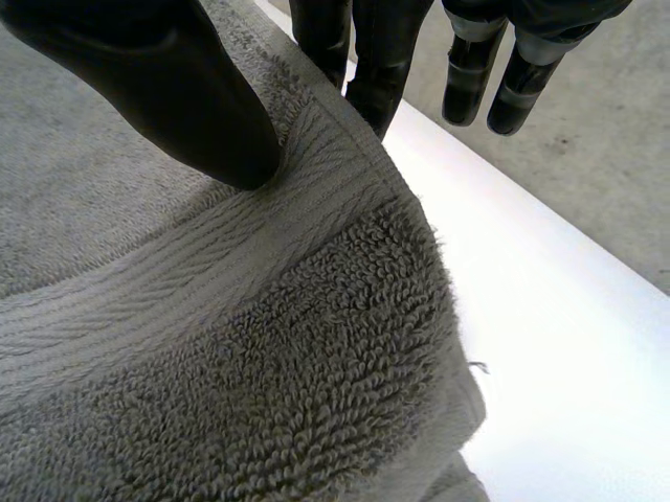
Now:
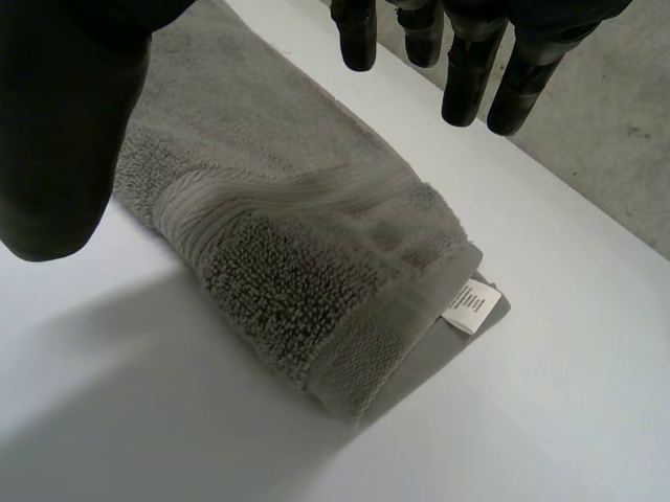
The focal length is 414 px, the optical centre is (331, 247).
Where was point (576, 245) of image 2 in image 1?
[655, 378]
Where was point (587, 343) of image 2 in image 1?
out of view
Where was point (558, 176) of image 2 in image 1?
[639, 272]
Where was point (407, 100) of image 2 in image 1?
[439, 179]
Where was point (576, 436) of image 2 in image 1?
out of view
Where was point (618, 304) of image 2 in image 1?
out of view
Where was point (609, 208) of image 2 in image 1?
out of view
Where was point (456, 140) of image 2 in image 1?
[495, 227]
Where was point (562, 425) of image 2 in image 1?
out of view
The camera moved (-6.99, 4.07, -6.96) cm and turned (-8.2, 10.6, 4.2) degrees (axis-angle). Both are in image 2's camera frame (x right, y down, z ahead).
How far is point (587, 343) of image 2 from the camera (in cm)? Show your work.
In image 1: out of view, so can't triangulate
Depth by eye ≈ 33.3 cm
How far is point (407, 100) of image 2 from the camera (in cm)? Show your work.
In image 1: (439, 179)
Lens distortion: small
Corrected for the turn = (439, 179) rotated by (8.2, -10.6, -4.2) degrees = (355, 114)
Disparity in x = 355 - 407 = -52 px
Pixels from centre = 355 - 331 = 24 px
Depth = (focal length · move right - pixels from centre · move ahead) / disparity = (414 · (-6.99) - 24 · (-6.96)) / (-52) = (-2893.86 - (-167.04)) / (-52) = -2726.82 / (-52) = 52.4 cm
